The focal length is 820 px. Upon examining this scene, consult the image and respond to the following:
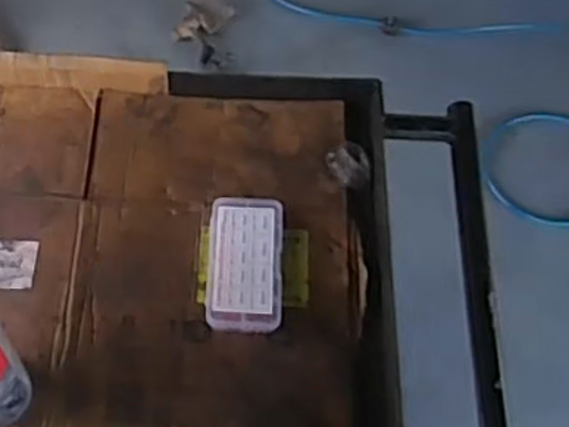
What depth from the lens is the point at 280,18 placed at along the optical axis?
6.503ft

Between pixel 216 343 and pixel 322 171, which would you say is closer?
pixel 216 343

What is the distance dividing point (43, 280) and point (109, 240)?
75mm

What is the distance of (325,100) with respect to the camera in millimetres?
847

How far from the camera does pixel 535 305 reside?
67.52 inches

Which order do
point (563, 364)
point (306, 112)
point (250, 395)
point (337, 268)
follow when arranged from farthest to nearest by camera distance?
point (563, 364), point (306, 112), point (337, 268), point (250, 395)

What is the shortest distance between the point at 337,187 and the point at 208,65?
1.129 m

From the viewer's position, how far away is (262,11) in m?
1.990

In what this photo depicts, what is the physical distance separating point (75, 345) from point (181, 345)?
9.4 cm

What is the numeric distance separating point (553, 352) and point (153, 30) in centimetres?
112.8

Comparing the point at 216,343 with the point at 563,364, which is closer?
the point at 216,343

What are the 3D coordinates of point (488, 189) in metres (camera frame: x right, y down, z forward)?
(0.417, -0.050, 1.792)

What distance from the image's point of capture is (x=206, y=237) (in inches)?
30.10

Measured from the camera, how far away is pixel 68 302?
2.343 ft

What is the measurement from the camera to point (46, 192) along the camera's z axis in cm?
77.7

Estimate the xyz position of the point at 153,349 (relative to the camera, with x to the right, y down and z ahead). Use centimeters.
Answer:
(-11.6, 12.0, 71.4)

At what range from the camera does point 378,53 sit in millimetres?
1942

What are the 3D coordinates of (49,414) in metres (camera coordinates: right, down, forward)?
(-0.197, 0.169, 0.663)

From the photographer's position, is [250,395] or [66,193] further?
[66,193]

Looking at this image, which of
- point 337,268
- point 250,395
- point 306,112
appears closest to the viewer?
point 250,395

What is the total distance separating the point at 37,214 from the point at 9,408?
20.7cm

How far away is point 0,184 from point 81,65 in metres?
0.147

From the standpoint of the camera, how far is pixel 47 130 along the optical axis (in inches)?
32.42
